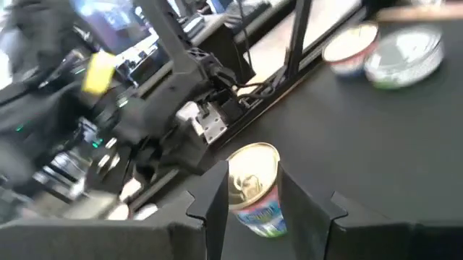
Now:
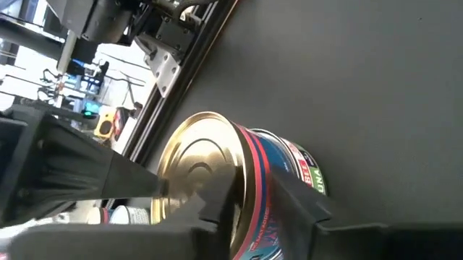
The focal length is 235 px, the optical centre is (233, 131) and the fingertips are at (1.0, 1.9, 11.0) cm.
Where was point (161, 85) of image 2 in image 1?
[208, 135]
